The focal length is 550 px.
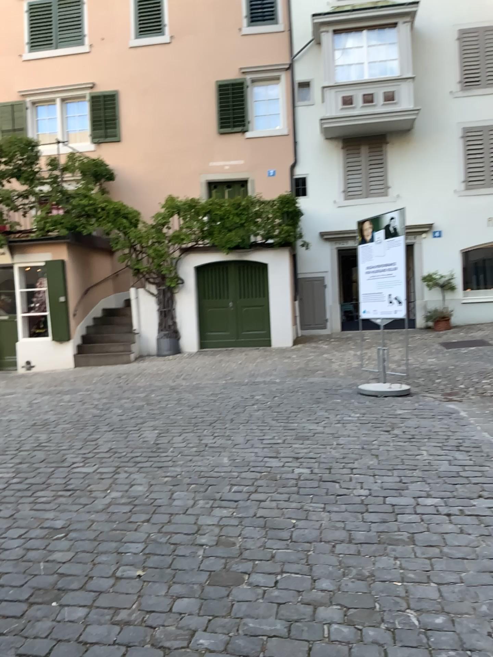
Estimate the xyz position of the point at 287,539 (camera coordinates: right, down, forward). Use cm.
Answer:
(23, 117, 293)

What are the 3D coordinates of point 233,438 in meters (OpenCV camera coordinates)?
(-0.11, 1.06, 4.92)

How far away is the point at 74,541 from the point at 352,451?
2266 mm

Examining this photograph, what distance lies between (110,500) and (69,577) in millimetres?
954

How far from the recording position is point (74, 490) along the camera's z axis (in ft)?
12.5

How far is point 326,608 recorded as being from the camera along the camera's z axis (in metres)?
2.29

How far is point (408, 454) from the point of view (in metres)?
4.24

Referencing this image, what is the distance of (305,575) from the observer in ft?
8.40

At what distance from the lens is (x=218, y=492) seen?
3633 mm

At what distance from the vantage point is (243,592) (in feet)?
7.99

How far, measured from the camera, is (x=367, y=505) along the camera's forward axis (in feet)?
10.9

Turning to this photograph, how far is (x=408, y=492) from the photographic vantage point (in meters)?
3.50

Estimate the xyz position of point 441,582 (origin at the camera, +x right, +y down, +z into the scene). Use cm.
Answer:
(88, 118, 246)

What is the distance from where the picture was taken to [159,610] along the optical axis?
233 cm
